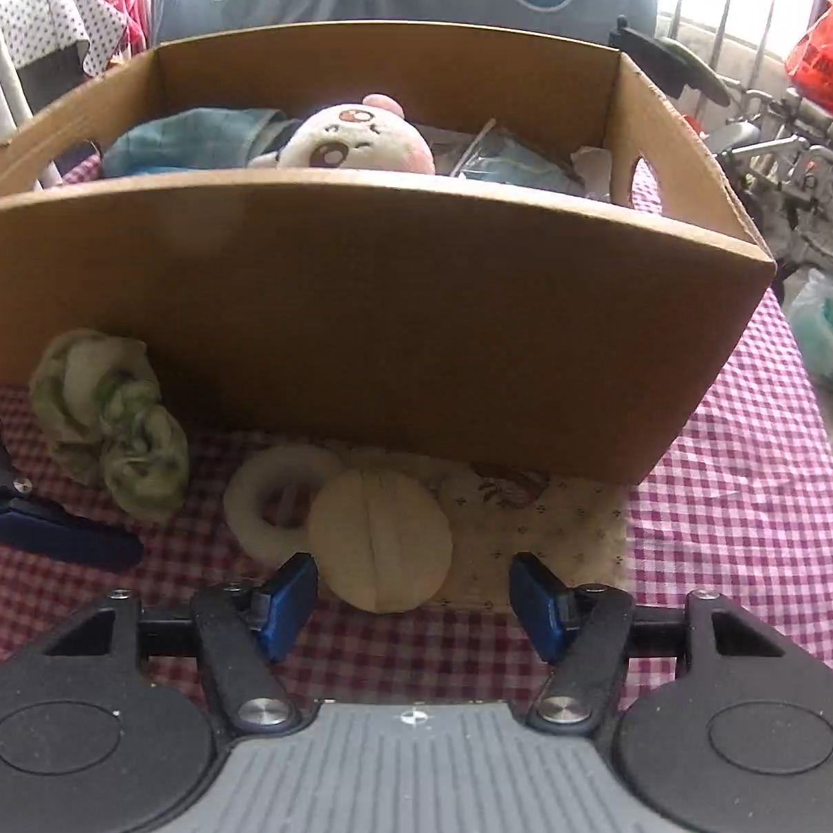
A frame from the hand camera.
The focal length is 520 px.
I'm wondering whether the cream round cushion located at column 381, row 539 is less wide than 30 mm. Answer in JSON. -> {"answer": false}
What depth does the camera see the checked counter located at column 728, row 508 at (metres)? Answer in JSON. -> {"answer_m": 0.204}
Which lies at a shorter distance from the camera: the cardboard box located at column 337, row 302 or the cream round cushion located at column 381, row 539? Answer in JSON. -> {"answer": "cardboard box"}
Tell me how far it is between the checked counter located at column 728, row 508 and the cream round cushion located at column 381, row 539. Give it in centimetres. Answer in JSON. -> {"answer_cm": 15.9}
